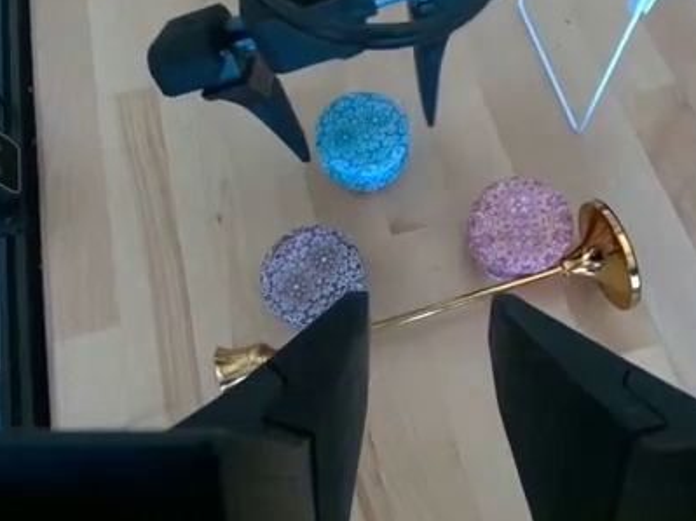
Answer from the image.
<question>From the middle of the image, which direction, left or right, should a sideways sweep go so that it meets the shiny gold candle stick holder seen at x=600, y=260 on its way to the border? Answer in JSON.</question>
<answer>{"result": "right"}</answer>
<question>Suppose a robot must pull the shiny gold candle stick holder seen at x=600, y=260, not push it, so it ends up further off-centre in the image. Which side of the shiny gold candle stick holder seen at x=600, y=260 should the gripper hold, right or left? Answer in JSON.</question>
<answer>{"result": "right"}</answer>
